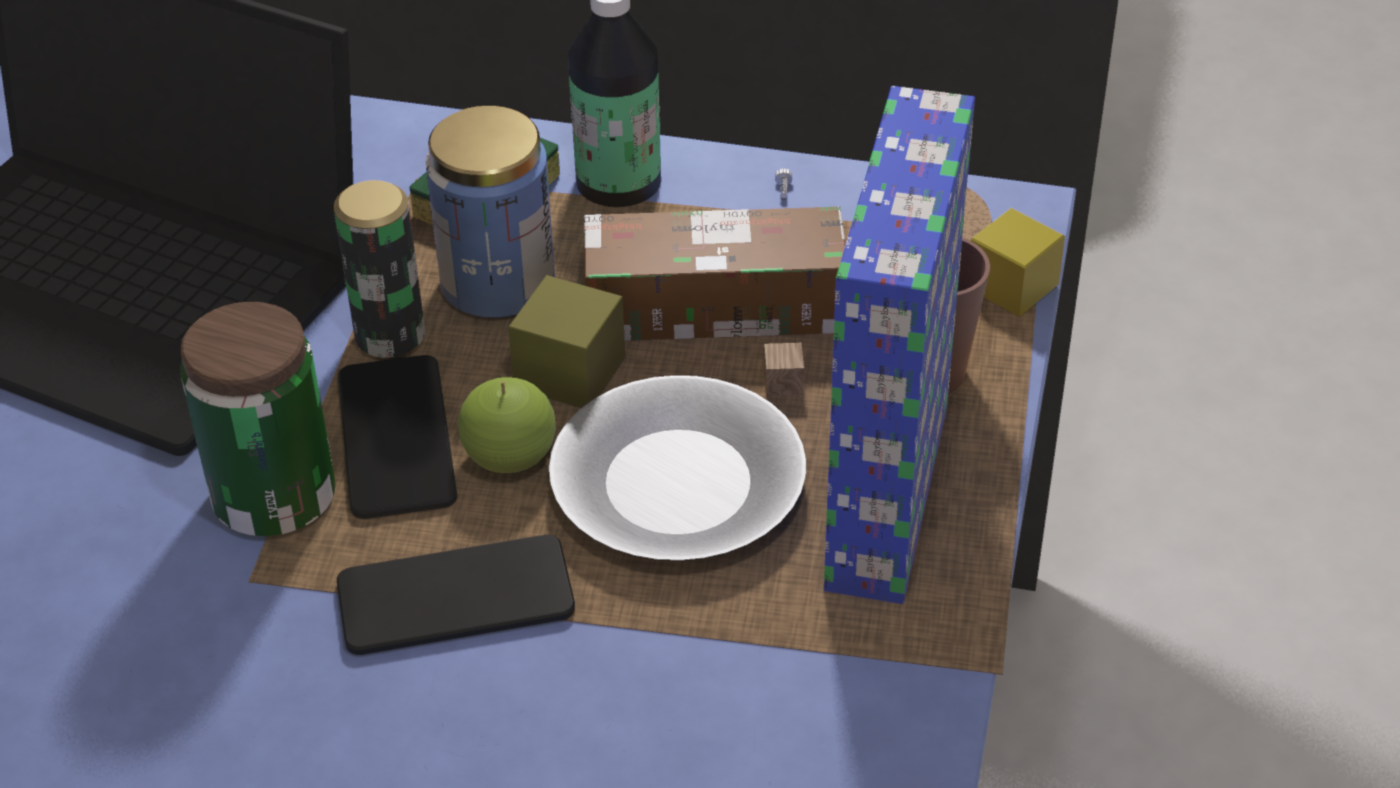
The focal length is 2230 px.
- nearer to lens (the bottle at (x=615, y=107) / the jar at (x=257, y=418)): jar
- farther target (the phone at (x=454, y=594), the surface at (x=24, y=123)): surface at (x=24, y=123)
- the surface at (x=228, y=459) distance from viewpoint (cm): 149
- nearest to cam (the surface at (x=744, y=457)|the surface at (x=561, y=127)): surface at (x=744, y=457)
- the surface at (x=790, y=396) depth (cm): 164
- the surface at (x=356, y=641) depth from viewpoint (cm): 146
